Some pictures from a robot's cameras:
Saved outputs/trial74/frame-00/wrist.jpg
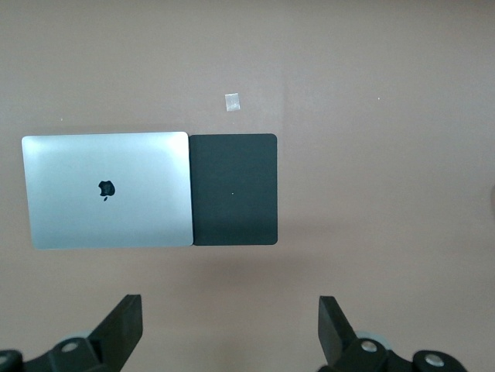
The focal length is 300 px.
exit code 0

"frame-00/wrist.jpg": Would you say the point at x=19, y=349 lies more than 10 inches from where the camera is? yes
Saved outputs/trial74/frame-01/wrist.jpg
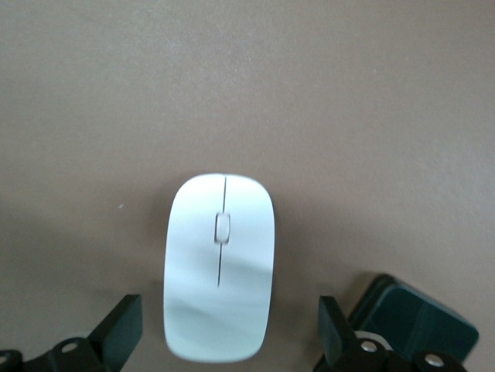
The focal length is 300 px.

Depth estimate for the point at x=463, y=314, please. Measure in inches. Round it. 8
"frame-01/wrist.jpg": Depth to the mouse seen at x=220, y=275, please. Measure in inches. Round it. 6
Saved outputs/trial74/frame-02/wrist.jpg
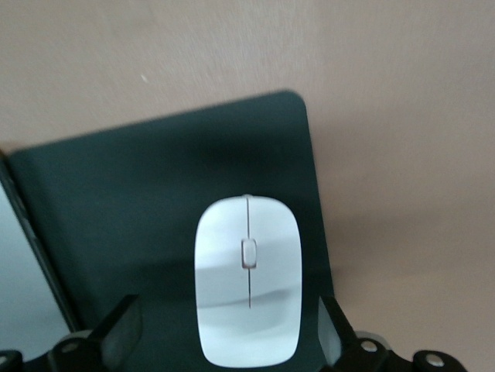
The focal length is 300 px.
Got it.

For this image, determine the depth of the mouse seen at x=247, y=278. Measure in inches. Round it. 6
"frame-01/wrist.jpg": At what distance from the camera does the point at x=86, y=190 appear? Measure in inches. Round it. 6
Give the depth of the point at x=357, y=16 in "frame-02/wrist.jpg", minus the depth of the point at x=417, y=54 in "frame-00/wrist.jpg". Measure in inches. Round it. -15
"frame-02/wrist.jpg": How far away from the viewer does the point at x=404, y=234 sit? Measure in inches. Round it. 7
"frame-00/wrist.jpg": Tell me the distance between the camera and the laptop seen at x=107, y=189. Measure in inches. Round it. 21
